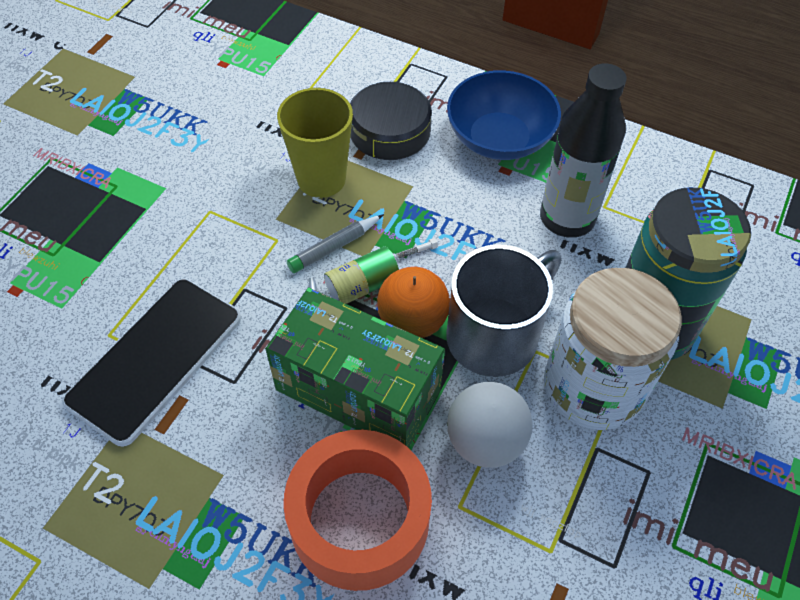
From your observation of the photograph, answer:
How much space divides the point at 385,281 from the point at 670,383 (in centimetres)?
25.9

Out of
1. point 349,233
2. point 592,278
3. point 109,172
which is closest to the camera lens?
point 592,278

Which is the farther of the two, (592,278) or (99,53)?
(99,53)

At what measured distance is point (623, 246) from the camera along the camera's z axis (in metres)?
0.793

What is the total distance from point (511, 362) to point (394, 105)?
1.001ft

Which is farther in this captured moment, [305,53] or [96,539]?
[305,53]

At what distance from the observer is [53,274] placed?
0.769 m

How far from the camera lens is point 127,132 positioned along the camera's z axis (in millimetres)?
867

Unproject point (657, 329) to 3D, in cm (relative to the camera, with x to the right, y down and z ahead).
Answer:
(18.6, 2.1, 60.1)

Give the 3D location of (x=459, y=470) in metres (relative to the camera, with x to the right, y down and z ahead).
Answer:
(0.048, 0.137, 0.669)

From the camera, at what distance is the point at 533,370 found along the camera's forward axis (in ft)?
2.360

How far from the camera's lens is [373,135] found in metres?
0.823

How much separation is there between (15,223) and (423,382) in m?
0.445

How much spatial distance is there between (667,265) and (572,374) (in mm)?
108

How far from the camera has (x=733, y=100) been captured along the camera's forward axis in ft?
7.261

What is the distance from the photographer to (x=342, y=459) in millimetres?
637

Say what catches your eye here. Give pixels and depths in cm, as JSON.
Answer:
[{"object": "can", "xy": [390, 120], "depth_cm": 83.2}, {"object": "mug", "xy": [499, 300], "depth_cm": 75.3}]

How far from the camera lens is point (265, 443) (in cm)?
68.0
